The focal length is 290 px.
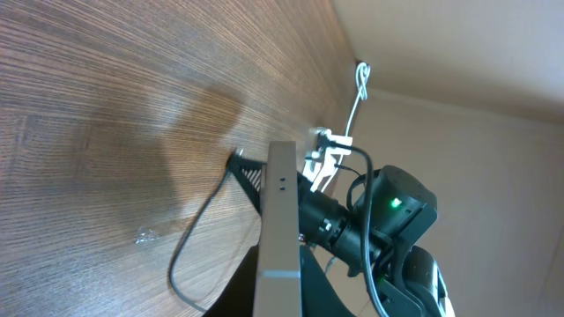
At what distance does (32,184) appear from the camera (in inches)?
6.86

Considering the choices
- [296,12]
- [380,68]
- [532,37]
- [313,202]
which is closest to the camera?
[313,202]

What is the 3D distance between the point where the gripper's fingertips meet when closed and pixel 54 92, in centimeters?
17.3

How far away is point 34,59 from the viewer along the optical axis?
158mm

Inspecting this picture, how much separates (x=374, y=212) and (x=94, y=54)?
27.1cm

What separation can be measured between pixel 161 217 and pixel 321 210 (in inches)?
6.62

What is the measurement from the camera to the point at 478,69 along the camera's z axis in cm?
62.3

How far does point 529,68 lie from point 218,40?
621 millimetres

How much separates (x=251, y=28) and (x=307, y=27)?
158mm

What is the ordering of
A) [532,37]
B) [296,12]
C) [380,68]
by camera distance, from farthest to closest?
[380,68], [532,37], [296,12]

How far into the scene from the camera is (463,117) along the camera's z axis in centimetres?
88.8

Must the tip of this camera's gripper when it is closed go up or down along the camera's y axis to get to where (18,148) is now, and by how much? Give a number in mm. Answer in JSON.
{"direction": "up", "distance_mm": 40}

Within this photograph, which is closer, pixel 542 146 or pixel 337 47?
pixel 337 47

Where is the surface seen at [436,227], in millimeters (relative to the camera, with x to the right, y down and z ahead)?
(492, 218, 907)

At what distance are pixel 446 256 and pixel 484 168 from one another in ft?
0.975

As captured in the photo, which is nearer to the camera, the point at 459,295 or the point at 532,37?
the point at 532,37

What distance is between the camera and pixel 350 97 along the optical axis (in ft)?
2.746

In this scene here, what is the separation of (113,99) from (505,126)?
3.347ft

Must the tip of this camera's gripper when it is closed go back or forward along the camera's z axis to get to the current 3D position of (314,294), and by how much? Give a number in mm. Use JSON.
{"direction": "back", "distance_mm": 33}

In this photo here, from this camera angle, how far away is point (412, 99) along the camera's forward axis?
3.095ft

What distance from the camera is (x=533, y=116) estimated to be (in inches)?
31.43

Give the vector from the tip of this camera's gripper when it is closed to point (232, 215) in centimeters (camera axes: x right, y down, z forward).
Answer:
(-7.1, 4.7, 31.6)

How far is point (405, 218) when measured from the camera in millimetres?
281

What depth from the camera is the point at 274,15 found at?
14.10 inches

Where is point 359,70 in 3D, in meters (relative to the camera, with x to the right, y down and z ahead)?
(0.218, -0.250, 0.805)

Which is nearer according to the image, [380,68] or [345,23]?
[345,23]

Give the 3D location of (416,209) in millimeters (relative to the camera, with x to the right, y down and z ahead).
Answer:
(130, 48, 276)
